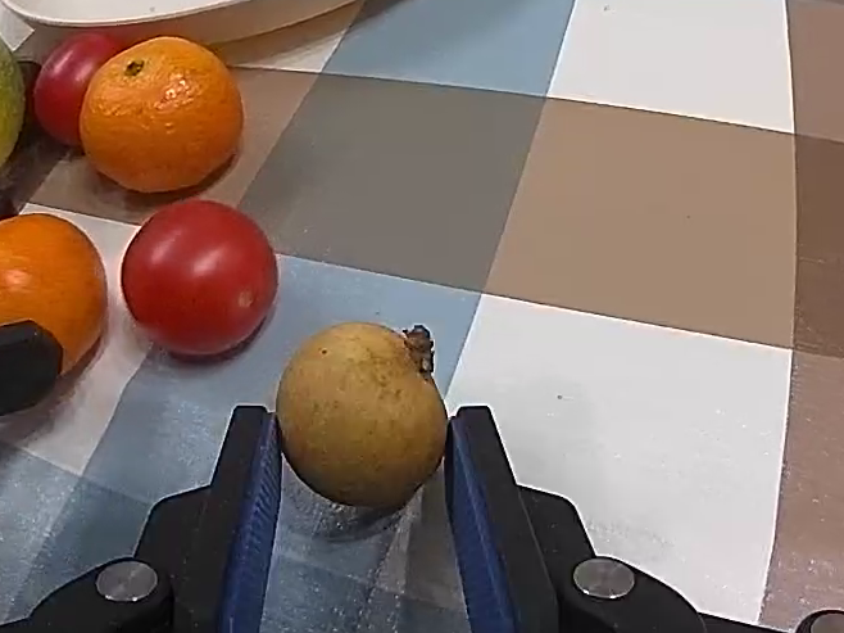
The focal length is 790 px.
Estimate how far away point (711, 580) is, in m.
0.124
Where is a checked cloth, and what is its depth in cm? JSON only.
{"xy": [836, 72], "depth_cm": 20.1}
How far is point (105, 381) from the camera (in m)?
0.178
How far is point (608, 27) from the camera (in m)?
0.229
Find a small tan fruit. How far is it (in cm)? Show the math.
Position in the image: (362, 412)
Edges: (361, 322), (361, 510)
Span in pixels = 510 - 322 = 188 px
Actual span: about 3.0 cm
Distance = focal length * actual span / span in pixels = 790 * 3.0 / 188 = 12.6 cm
